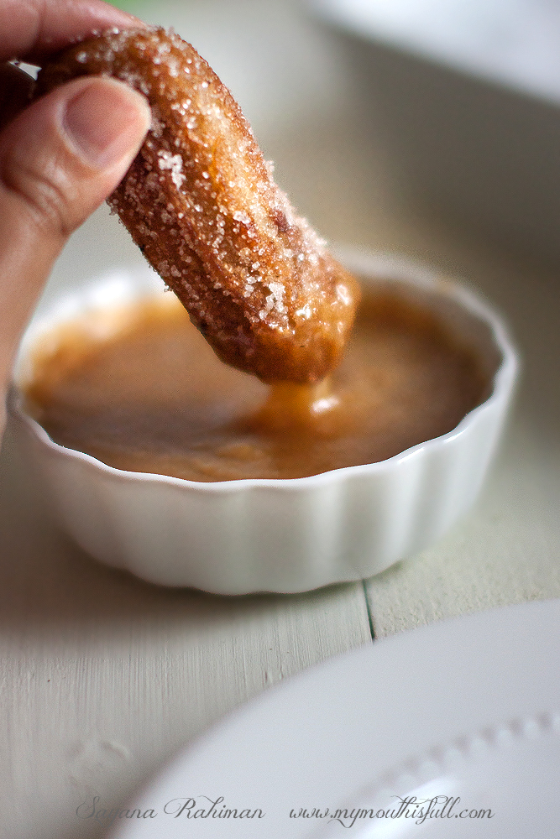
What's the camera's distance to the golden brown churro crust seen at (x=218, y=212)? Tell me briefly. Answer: Depth: 26.4 centimetres.
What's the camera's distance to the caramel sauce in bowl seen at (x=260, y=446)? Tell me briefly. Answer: Depth: 29.3 centimetres.
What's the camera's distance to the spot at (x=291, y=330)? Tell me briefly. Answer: Depth: 28.1 centimetres.
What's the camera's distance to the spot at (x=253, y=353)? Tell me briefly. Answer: Depth: 28.2 centimetres.
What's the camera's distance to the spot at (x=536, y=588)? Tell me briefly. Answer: Depth: 29.2 centimetres.
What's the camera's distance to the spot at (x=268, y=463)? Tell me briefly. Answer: Depth: 28.8 centimetres.
